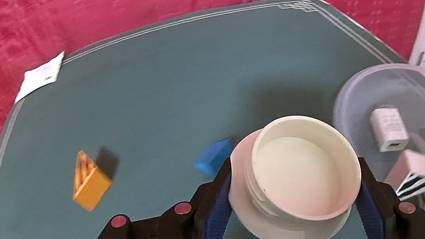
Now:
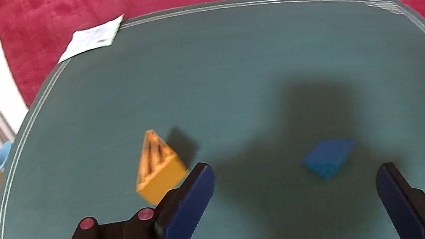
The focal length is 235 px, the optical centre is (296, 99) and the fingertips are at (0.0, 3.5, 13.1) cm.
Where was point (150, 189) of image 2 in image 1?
[82, 197]
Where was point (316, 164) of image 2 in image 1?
[204, 164]
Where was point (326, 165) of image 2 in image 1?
[212, 164]
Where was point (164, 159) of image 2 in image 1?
[89, 173]
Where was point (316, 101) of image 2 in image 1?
[215, 108]
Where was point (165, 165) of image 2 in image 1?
[89, 177]
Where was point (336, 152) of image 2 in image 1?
[221, 151]
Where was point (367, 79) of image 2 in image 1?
[268, 81]
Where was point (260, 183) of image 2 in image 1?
[162, 185]
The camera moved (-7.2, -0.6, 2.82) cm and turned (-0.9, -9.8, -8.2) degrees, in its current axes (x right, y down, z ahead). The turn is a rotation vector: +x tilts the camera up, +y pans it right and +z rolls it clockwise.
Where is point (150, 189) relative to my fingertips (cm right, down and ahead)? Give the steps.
In image 1: (82, 197)
Lens distortion: too large to triangulate
Depth ~ 13.7 cm
Right of the camera ~ -10.6 cm
Down from the camera ~ 6.5 cm
From the fingertips = (right, down, depth) - fingertips = (-10.6, 6.5, 13.7) - (0.0, 3.5, 13.1) = (-10.6, 3.0, 0.6) cm
If I closed now, would that point be between the fingertips? no
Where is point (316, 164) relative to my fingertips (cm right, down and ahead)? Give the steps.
In image 1: (204, 164)
Lens distortion: too large to triangulate
Depth ~ 18.1 cm
Right of the camera = (x - centre x) * depth / focal length = (316 - 296) * 18.1 / 235 = 1.5 cm
Down from the camera = (y - centre y) * depth / focal length = (164 - 99) * 18.1 / 235 = 5.0 cm
From the fingertips = (right, down, depth) - fingertips = (1.5, 5.0, 18.1) - (0.0, 3.5, 13.1) = (1.5, 1.5, 5.0) cm
If I closed now, would that point be between the fingertips? no
